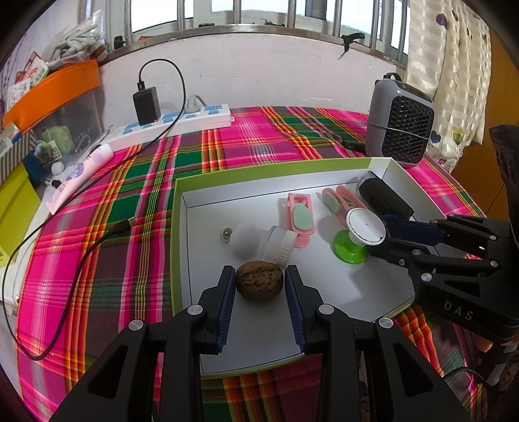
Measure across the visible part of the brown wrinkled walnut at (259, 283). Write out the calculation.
Actual size ≈ 2.5 cm
Edges: (259, 260), (259, 301)
Size in pixels = 301 − 260 = 41 px
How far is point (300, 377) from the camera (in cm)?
9.0
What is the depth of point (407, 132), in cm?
20.1
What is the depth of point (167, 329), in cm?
6.7
